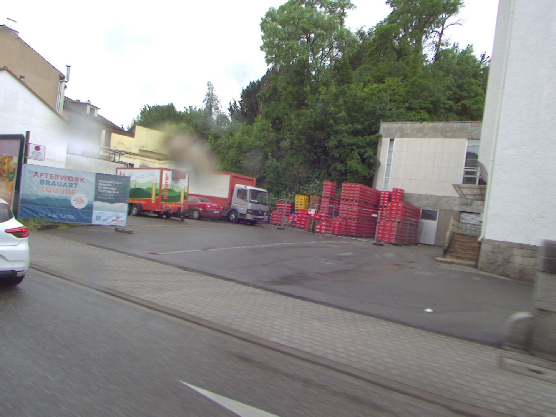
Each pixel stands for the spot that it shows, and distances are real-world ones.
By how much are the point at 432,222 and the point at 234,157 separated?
22951mm

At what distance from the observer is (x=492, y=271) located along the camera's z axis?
46.6ft

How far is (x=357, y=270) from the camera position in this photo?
11366mm

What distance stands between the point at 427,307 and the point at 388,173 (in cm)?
3392

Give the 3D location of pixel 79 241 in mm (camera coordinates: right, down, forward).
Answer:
(-5910, 956, 11210)

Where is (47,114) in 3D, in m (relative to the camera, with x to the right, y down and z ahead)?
(-20.13, -7.85, 33.32)

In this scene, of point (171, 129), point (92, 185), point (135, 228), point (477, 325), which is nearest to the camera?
point (477, 325)

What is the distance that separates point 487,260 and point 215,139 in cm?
4307

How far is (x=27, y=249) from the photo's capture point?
5.38 meters

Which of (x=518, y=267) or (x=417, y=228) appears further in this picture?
(x=417, y=228)

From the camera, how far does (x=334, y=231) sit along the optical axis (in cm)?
2808

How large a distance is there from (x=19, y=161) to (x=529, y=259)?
1763 cm

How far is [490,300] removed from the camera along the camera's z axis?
29.0 ft

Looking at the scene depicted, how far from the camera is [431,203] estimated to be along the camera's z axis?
34.9 m

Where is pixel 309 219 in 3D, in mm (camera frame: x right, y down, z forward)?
(2393, 790, 28895)

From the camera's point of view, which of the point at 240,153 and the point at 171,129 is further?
the point at 171,129

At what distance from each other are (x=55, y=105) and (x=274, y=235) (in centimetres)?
3297

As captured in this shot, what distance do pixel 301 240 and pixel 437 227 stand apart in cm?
2000

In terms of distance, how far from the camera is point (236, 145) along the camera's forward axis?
45347 mm

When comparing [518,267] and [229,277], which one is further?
[518,267]

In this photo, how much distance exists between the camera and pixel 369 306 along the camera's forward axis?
23.8ft

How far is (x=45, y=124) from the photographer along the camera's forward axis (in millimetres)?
33285

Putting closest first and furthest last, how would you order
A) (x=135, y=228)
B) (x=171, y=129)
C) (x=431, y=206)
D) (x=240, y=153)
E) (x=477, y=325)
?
(x=477, y=325)
(x=135, y=228)
(x=431, y=206)
(x=240, y=153)
(x=171, y=129)
